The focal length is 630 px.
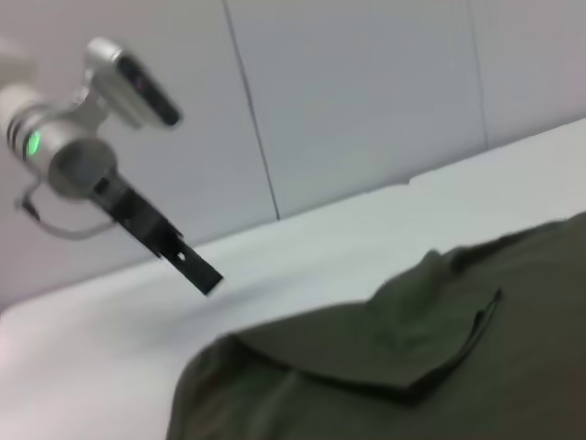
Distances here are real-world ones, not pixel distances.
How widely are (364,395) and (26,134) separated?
379 millimetres

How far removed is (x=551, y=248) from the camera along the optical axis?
61.6 centimetres

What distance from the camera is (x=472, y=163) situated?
39.96 inches

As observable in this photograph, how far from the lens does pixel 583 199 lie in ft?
2.42

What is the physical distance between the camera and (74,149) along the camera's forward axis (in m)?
0.57

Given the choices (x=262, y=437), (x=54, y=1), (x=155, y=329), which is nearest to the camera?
(x=262, y=437)

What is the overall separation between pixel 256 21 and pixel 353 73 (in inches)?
6.58

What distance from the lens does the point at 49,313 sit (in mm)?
791

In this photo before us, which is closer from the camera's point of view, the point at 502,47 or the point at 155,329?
the point at 155,329

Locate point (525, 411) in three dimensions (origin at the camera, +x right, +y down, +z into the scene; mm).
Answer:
(143, 118, 386)

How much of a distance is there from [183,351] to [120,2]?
0.48m

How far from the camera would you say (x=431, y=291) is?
0.56 meters

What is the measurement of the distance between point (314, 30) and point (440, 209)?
0.33 m

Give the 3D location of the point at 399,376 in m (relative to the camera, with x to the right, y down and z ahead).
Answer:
(0.077, 0.112, 0.452)

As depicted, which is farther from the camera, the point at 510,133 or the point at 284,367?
the point at 510,133

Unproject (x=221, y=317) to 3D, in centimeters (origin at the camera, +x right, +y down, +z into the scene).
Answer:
(-7.4, 10.0, 65.0)

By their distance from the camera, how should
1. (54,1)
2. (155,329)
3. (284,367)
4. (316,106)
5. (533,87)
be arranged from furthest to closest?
1. (533,87)
2. (316,106)
3. (54,1)
4. (155,329)
5. (284,367)

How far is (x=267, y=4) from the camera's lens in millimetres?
895

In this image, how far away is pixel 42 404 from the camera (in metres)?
0.56

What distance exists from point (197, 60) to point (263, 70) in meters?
0.10

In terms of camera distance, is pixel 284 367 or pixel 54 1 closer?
pixel 284 367

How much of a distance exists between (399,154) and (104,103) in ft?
1.75

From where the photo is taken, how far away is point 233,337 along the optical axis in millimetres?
542
